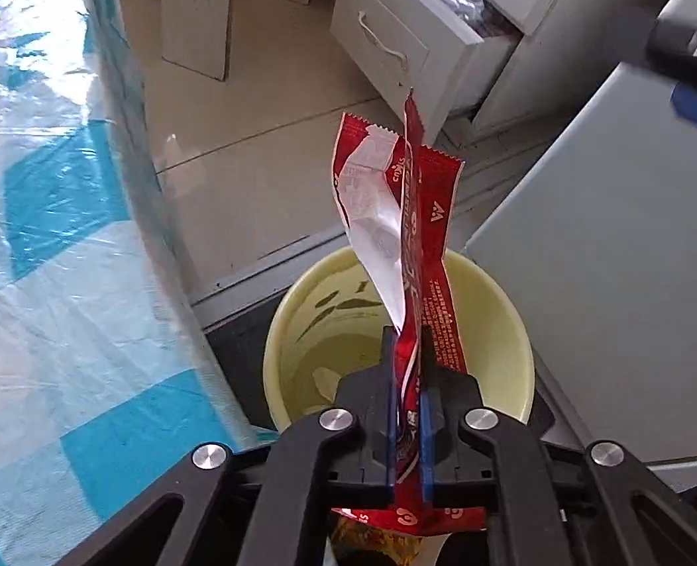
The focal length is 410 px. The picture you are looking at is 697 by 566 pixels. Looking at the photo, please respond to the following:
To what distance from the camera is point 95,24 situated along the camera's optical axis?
0.564 ft

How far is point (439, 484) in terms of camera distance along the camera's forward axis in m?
0.068

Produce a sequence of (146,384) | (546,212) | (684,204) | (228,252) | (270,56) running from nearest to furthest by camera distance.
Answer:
(146,384) → (684,204) → (546,212) → (228,252) → (270,56)

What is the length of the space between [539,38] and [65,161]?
1.832 feet

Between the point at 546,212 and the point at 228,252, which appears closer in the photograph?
the point at 546,212

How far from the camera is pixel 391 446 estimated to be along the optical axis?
0.257 feet

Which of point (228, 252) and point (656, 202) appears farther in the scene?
point (228, 252)

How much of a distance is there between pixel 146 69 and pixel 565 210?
2.651 feet

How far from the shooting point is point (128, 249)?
124mm

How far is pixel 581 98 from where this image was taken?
69.6 centimetres

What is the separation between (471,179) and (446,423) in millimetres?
691

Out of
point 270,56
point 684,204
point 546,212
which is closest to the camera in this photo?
point 684,204

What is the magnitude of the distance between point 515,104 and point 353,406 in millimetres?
673

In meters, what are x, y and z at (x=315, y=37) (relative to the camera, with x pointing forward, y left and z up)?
(0.776, 0.087, 0.530)

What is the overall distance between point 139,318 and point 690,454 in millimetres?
565

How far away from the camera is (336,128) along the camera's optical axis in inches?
27.42

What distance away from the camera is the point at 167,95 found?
0.670 meters

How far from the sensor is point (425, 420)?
0.084m

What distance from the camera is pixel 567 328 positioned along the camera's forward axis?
437mm

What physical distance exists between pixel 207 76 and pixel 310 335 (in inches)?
22.28

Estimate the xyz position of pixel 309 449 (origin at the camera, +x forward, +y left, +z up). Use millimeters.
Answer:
(74, 8, -32)

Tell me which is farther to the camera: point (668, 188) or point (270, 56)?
point (270, 56)

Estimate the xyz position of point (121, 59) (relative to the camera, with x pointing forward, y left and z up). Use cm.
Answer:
(41.7, 31.1, 27.6)
